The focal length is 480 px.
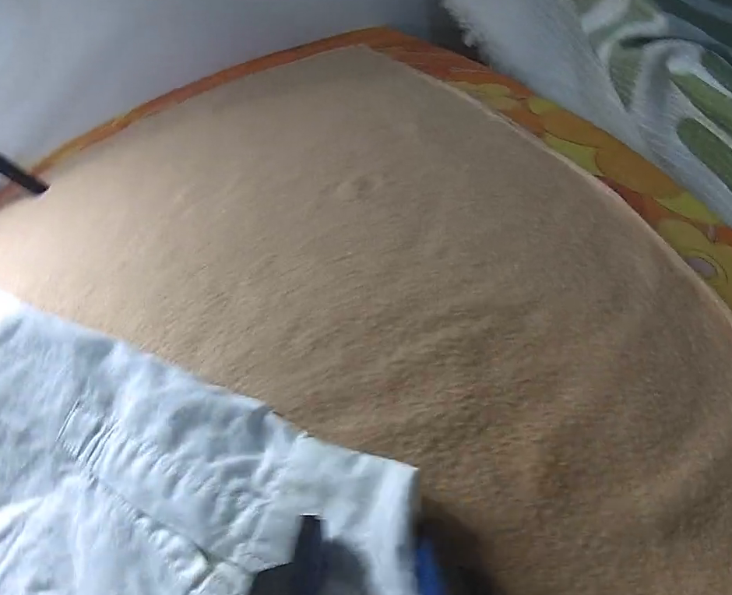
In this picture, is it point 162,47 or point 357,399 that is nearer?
point 357,399

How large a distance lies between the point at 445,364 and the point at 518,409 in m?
0.032

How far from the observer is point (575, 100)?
12.44 inches

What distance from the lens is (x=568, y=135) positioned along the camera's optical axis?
0.279 metres

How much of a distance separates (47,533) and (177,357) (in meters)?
0.094

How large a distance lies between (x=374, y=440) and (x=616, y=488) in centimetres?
8.0

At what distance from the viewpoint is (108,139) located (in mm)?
415

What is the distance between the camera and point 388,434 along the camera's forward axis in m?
0.152

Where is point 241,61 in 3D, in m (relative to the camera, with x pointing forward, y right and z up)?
(0.481, -0.134, 0.272)

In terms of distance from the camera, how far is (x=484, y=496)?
13.1 centimetres

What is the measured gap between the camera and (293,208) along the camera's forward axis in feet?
0.868

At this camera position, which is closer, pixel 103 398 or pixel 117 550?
pixel 117 550

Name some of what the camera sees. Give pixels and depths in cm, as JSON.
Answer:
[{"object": "tan blanket", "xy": [474, 331], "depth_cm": 17.9}, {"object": "stitched cuff", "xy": [357, 565], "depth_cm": 11.3}]

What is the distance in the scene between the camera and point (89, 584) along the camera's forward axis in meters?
0.121

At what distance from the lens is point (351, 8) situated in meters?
0.478

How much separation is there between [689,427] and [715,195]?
17.8cm

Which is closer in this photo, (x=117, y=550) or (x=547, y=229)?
(x=117, y=550)

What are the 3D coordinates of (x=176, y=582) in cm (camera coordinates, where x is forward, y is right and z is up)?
(11.8, -5.9, -8.3)
